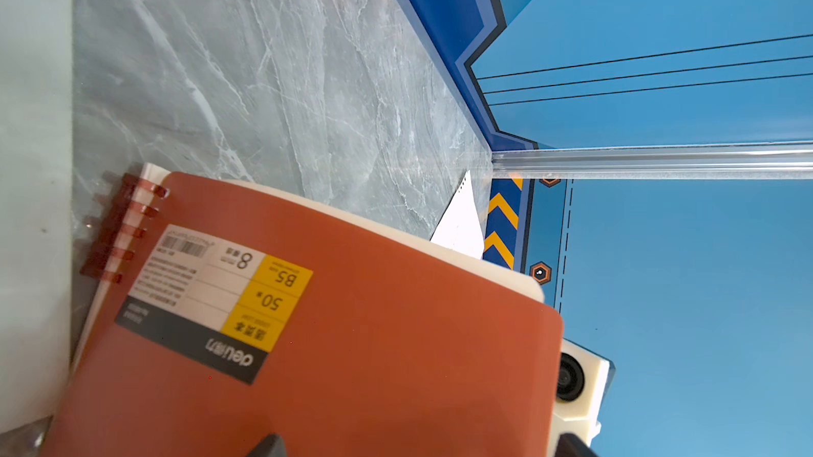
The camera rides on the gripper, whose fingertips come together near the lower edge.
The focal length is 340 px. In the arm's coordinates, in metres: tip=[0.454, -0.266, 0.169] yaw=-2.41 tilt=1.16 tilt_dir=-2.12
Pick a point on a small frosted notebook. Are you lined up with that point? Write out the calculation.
Small frosted notebook: at (288, 320)
Spot straight below the gripper: (419, 451)
Gap right in the image ≈ 0.007 m (as if seen from straight overhead; perspective puts the point's pixel left of the landing spot)
Gap up in the image ≈ 0.026 m
Image right, in the arm's axes = (cos(yaw), sin(yaw)) = (cos(-2.41), sin(-2.41)) = (-0.744, -0.668)
Image up, in the arm's axes = (-sin(yaw), cos(yaw)) = (0.668, -0.744)
Move = gap right * image right + gap up * image up = 0.007 * (-0.744, -0.668) + 0.026 * (0.668, -0.744) = (0.012, -0.024) m
Goal = tip + move = (0.454, -0.266) + (0.012, -0.024) = (0.466, -0.290) m
Length of the move = sqrt(0.012^2 + (-0.024)^2) = 0.027 m
Lined up (within 0.02 m)? 0.027 >= 0.02, so no
